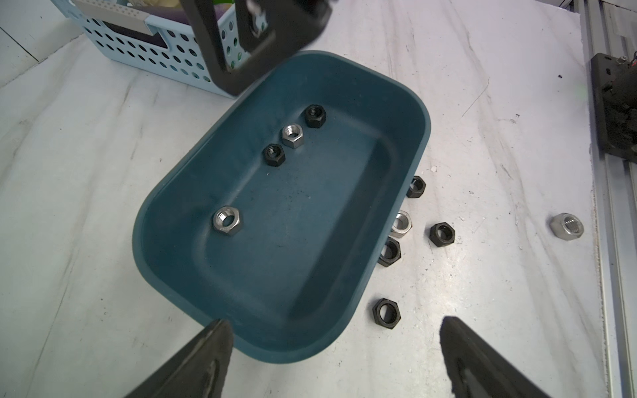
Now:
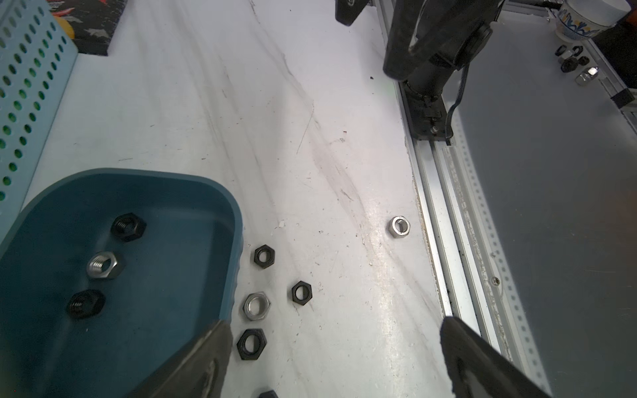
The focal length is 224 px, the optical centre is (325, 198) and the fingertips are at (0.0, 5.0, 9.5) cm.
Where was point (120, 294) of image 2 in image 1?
[295, 161]
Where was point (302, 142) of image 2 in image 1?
[469, 108]
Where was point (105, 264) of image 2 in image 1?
[293, 134]
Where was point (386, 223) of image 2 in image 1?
[548, 217]
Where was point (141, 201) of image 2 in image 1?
[330, 100]
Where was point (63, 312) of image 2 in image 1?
[260, 152]
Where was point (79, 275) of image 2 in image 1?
[275, 133]
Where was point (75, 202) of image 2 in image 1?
[300, 74]
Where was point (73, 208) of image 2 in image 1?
[297, 79]
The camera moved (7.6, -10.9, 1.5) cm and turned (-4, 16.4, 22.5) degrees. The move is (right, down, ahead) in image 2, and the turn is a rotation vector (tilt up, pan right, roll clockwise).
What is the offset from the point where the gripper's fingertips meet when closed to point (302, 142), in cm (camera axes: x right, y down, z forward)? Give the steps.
Match in image 1: (469, 108)
Lens distortion: small
Without the rotation = (469, 108) rotated by (4, -16.4, -22.5) degrees = (353, 67)
Shift in y = 67 - 142 = -75 px
Pixels from centre = 67 - 198 = -131 px
Depth = (focal length * move down - pixels from centre * move ahead) / shift = (224 * (-10.9) - (-131) * 1.5) / (-75) = (-2441.6 - (-196.5)) / (-75) = -2245.1 / (-75) = 29.9 cm
Right of the camera ~ -3.2 cm
Down from the camera ~ -7.1 cm
From the fingertips = (right, down, depth) - fingertips = (-3.2, -7.1, 29.9) - (0.0, 5.0, 9.5) = (-3.2, -12.1, 20.4) cm
Would closing now pinch that exact spot? no
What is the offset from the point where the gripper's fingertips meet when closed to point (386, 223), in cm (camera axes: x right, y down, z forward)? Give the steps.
Match in image 1: (548, 217)
Lens distortion: small
Without the rotation = (548, 217) rotated by (4, -16.4, -22.5) degrees = (439, 140)
Shift in y = 140 - 223 = -83 px
Pixels from centre = 140 - 198 = -58 px
Depth = (focal length * move down - pixels from centre * move ahead) / shift = (224 * (-10.9) - (-58) * 1.5) / (-83) = (-2441.6 - (-87)) / (-83) = -2354.6 / (-83) = 28.4 cm
Right of the camera ~ 7.6 cm
Down from the camera ~ 2.9 cm
From the fingertips = (right, down, depth) - fingertips = (7.6, 2.9, 28.4) - (0.0, 5.0, 9.5) = (7.6, -2.1, 18.9) cm
Would closing now pinch that exact spot? no
